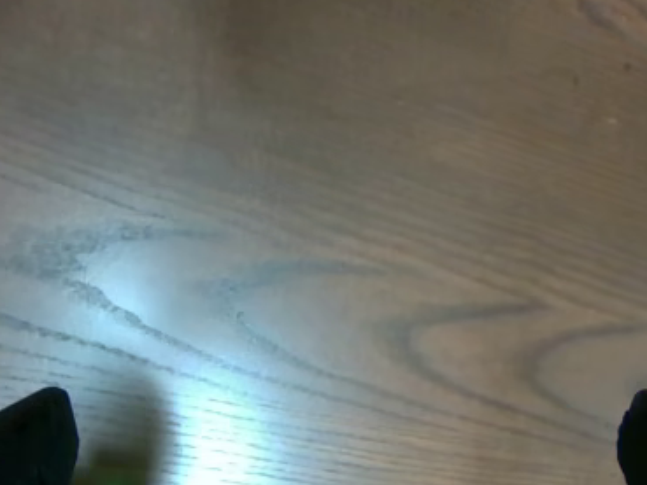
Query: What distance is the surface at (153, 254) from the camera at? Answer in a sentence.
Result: The distance from the camera to the surface at (153, 254) is 32.4 centimeters.
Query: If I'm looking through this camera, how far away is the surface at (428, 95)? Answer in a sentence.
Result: In this image, the depth of the surface at (428, 95) is roughly 33.3 centimeters.
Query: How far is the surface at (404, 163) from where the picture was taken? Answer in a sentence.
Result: The camera is separated from the surface at (404, 163) by 33.9 centimeters.
